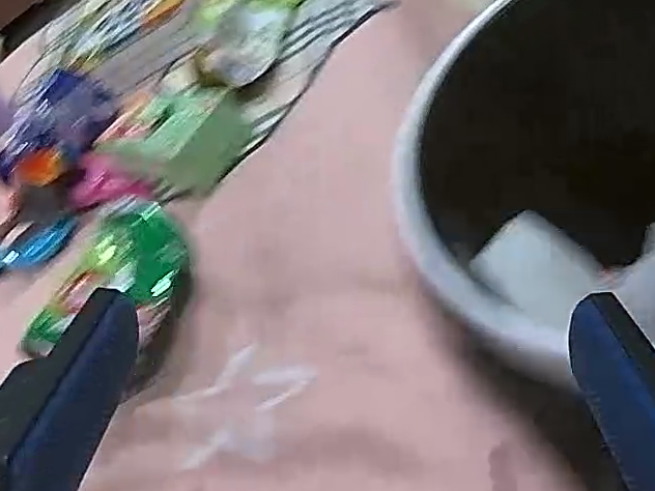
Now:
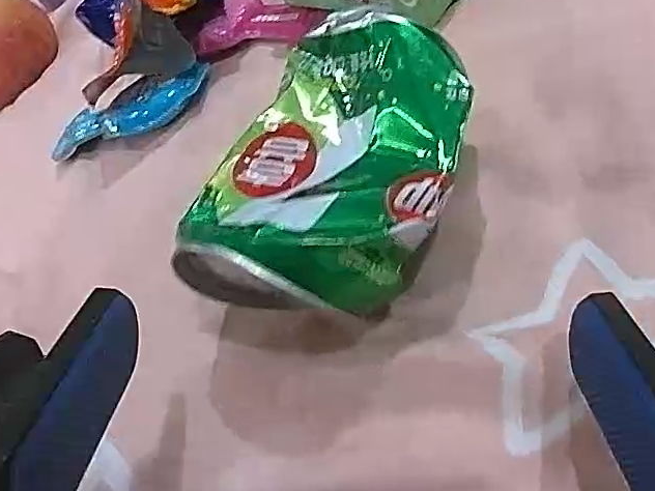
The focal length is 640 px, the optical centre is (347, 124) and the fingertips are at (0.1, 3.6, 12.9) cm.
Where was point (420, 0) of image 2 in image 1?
[194, 179]
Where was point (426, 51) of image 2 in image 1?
[159, 228]
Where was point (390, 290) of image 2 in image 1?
[144, 371]
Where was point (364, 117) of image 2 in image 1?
[125, 268]
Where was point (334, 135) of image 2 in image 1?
[112, 278]
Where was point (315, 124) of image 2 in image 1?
[103, 271]
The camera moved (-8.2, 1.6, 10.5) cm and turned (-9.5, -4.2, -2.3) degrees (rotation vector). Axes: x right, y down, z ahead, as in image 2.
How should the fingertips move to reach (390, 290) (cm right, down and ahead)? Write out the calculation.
In image 1: (144, 371)
Lens distortion: too large to triangulate
Depth by eye: about 14.9 cm
Right of the camera = (x - centre x) * depth / focal length = (390 - 347) * 14.9 / 640 = 1.0 cm
Down from the camera = (y - centre y) * depth / focal length = (290 - 124) * 14.9 / 640 = 3.9 cm
Offset = (right, down, depth) - fingertips = (1.0, 3.9, 14.9) - (0.1, 3.6, 12.9) = (0.9, 0.3, 2.0) cm
Between the fingers? no
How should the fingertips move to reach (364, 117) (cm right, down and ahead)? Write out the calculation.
In image 1: (125, 268)
Lens distortion: too large to triangulate
Depth by eye: about 16.9 cm
Right of the camera = (x - centre x) * depth / focal length = (364 - 347) * 16.9 / 640 = 0.4 cm
Down from the camera = (y - centre y) * depth / focal length = (117 - 124) * 16.9 / 640 = -0.2 cm
Offset = (right, down, depth) - fingertips = (0.4, -0.2, 16.9) - (0.1, 3.6, 12.9) = (0.3, -3.8, 4.0) cm
Between the fingers? no
